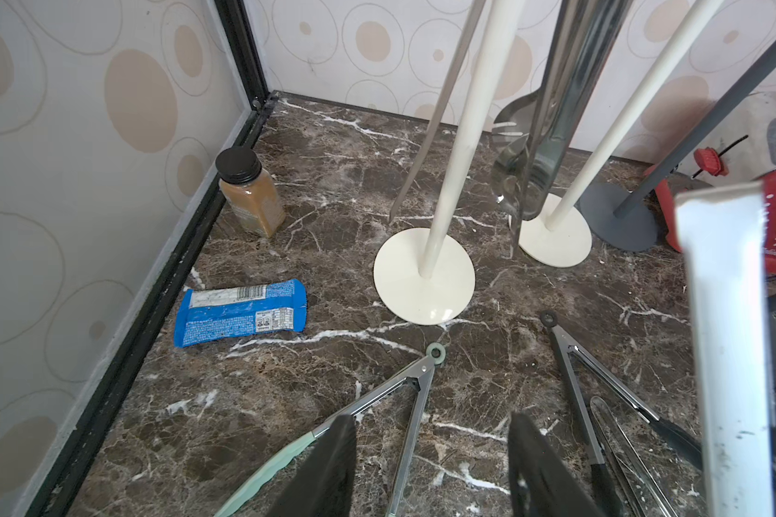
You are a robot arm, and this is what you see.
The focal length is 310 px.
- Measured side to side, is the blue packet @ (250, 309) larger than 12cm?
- No
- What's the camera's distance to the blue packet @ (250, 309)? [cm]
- Close to 35.4cm.
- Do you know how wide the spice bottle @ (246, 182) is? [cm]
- 5.4cm or so.
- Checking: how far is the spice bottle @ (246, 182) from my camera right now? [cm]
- It's roughly 34.3cm from the lens.
